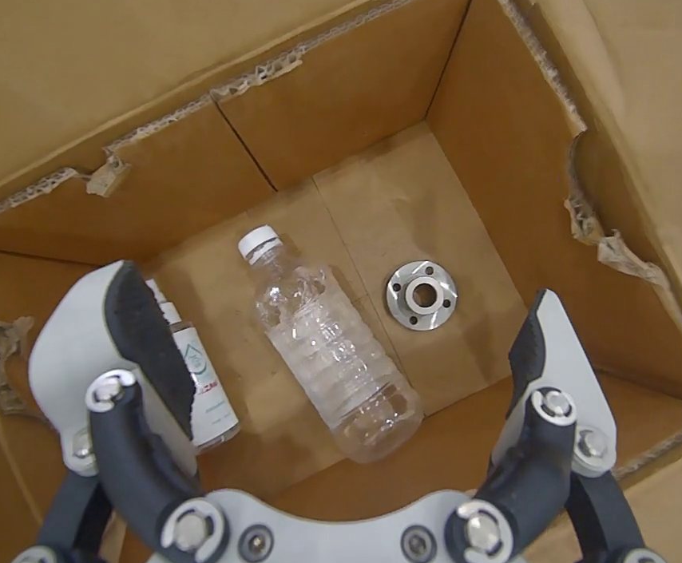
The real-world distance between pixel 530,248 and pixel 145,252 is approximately 29.1 centimeters.
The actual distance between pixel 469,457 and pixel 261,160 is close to 23.2 centimeters.
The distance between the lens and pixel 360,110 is 25.6 centimeters.
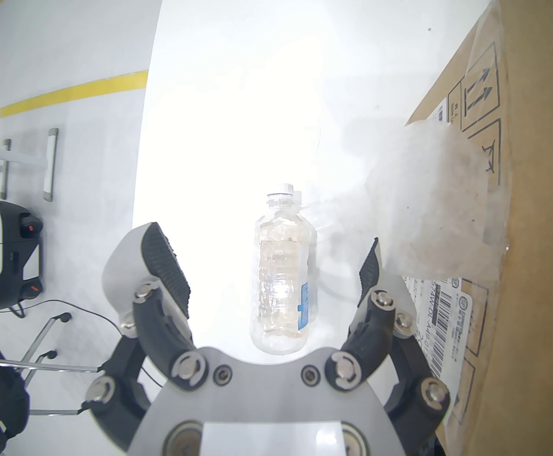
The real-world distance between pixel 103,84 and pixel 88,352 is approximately 159.3 centimeters.
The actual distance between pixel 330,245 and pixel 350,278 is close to 4.4 centimeters.
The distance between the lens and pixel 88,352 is 118.5 centimeters.
